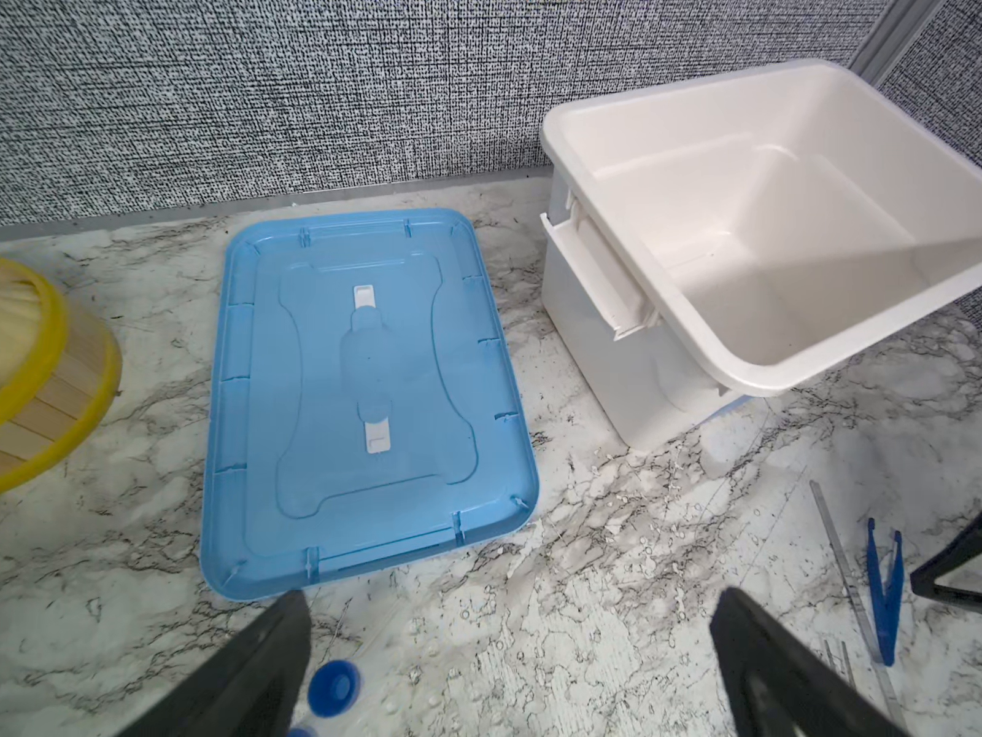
the blue tube cap seen at (334, 686) lateral side: left
EE-frame vertical error the blue tube cap seen at (334, 686) (cm): down 6.5
